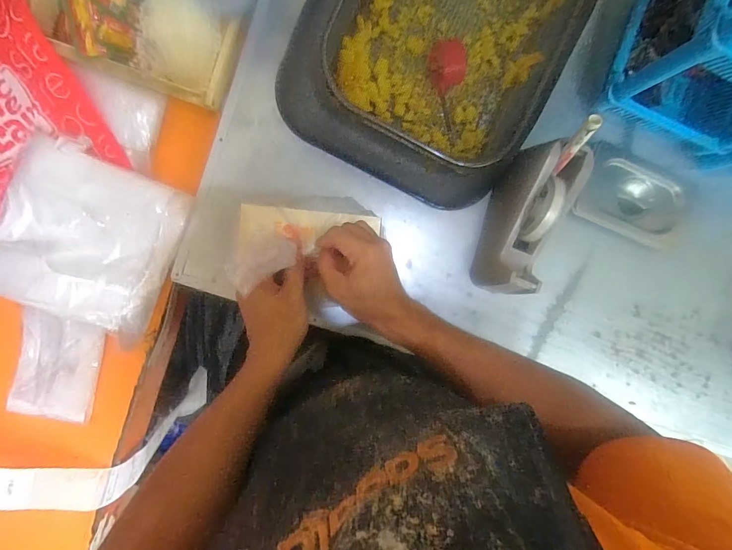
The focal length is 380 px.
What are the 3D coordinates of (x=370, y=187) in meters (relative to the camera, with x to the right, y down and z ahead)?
(0.007, -0.124, 0.537)

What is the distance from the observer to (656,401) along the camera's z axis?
1.974 ft

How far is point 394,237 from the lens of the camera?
1.798 ft

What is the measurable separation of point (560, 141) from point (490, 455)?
1.293 ft

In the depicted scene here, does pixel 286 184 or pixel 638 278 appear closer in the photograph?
pixel 286 184

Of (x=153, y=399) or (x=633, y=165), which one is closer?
(x=633, y=165)

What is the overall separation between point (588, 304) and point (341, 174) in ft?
1.400

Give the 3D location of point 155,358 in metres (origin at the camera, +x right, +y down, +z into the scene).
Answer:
(-0.312, 0.124, 0.560)

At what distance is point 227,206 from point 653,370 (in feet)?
2.282

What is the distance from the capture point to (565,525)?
175 mm

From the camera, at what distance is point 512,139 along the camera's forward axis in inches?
20.22

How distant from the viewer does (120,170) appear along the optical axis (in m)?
0.484

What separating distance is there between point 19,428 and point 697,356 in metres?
1.023

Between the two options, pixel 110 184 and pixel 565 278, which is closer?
pixel 110 184

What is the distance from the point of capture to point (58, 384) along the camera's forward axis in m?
0.519

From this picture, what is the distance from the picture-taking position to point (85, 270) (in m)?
0.485

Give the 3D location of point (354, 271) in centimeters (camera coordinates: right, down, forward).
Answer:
(-1.2, -0.3, 39.0)

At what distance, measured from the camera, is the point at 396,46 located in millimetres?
516

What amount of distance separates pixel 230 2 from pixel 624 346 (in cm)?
72.5

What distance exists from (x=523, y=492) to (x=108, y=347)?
0.545 meters

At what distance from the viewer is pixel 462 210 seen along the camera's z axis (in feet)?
1.801
